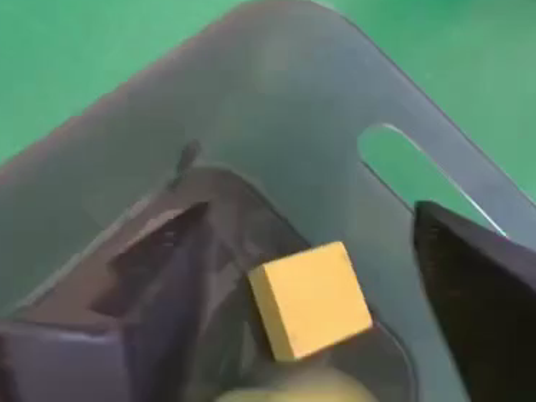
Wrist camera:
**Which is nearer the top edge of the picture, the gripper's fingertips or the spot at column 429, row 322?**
the gripper's fingertips

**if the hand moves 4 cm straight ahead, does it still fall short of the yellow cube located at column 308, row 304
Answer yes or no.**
no

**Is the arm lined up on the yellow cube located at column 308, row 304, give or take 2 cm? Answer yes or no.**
no

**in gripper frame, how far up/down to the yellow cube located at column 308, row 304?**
down: 3.4 cm

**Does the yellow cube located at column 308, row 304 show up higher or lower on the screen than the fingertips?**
lower

